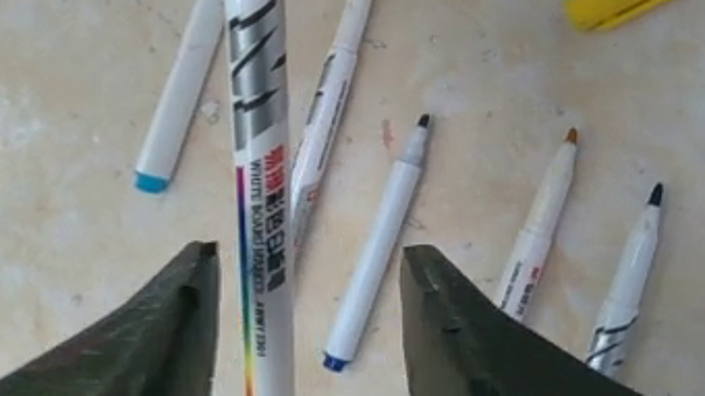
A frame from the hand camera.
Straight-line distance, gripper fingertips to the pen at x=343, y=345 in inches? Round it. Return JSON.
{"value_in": 5}

